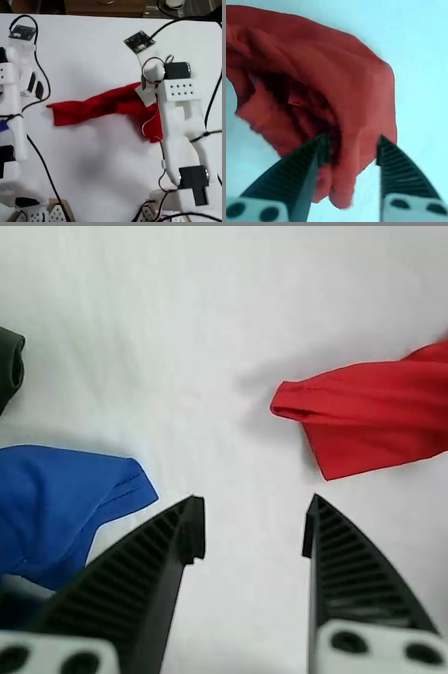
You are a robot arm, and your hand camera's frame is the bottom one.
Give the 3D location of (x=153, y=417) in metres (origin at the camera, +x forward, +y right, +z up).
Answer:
(0.222, -0.037, 0.017)

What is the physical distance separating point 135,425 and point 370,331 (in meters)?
0.128

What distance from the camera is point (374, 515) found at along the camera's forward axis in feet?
0.760

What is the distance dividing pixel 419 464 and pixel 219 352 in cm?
12.0

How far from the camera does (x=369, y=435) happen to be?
217 millimetres

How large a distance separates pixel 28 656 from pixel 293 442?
171 millimetres

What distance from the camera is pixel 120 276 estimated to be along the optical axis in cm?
20.3

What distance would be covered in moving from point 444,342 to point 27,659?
21.3 centimetres

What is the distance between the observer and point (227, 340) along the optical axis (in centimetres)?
20.9

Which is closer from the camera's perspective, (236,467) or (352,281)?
(352,281)

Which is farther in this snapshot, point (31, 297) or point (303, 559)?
point (303, 559)

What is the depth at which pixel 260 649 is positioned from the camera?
0.848 feet

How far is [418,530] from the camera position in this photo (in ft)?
0.764

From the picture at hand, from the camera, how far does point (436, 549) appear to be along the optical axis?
235mm

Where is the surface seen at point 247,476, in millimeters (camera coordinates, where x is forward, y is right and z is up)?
(228, 13, -14)

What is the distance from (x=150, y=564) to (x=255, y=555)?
148 mm

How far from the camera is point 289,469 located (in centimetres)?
22.6

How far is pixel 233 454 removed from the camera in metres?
0.225

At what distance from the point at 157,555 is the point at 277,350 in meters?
0.136

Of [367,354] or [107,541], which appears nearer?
[367,354]

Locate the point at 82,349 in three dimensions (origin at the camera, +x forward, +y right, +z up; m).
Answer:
(0.213, -0.071, 0.051)
